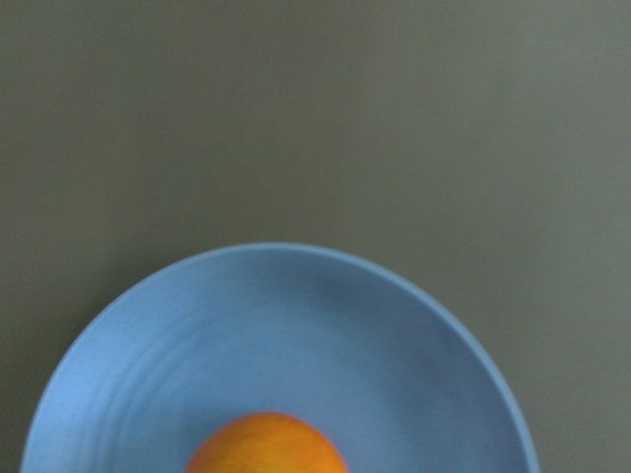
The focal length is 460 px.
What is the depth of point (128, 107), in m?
0.243
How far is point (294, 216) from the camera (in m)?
0.229
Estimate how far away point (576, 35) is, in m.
0.219
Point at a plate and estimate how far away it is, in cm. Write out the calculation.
Location: (308, 332)
Opposite edges: (63, 358), (489, 358)
Apparent size = 489 - 63 = 426 px
True size: about 18.9 cm
Depth = focal length * true size / apparent size = 460 * 18.9 / 426 = 20.4 cm
